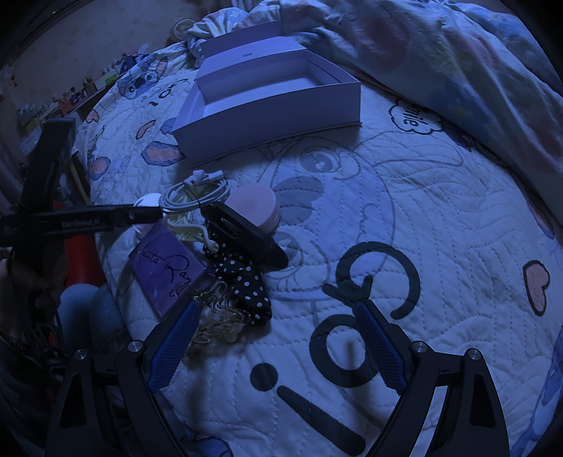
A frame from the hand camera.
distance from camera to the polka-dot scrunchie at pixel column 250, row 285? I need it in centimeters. 13.8
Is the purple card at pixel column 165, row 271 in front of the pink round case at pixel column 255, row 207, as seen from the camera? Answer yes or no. Yes.
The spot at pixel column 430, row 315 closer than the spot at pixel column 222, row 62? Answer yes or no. Yes.
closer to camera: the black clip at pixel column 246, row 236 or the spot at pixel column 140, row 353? spot at pixel column 140, row 353
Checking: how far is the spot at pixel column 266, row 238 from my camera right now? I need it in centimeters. 14.4
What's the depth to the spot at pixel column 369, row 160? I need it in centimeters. 20.6
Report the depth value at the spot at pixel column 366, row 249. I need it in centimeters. 16.2
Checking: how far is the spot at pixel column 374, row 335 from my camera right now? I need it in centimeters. 8.4
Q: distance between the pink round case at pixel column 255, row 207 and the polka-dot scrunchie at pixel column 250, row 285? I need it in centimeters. 6.9
